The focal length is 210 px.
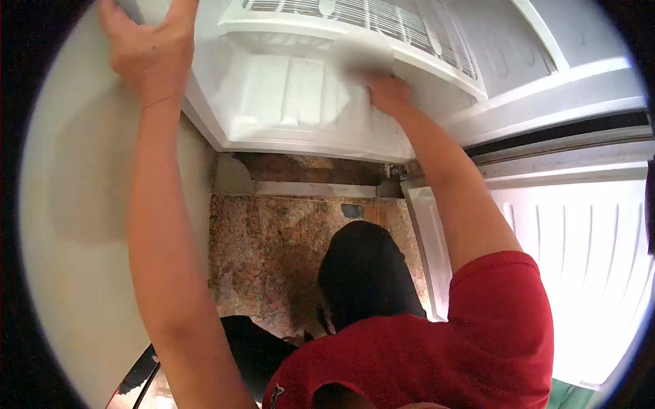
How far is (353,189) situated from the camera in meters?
0.579

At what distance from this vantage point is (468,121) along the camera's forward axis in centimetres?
29.3

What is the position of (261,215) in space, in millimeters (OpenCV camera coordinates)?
(-235, 24, 588)

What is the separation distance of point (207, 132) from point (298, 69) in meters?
0.254

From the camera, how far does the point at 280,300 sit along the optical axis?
60.5 centimetres

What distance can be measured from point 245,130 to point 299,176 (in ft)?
0.960

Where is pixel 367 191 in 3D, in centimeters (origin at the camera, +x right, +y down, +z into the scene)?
(7.6, -4.4, 59.3)

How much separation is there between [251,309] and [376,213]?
0.530 metres

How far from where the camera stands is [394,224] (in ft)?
2.379

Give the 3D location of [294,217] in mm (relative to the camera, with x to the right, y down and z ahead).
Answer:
(-139, 31, 618)

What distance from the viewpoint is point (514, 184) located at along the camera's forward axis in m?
0.233

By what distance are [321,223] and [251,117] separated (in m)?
0.375

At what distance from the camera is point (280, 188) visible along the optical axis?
0.509 m

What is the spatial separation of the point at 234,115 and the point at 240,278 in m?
0.474

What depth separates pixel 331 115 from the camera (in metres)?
0.429

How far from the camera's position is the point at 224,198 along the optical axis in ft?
1.817

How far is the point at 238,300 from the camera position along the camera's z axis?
0.570 meters

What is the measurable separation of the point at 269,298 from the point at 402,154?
576 millimetres
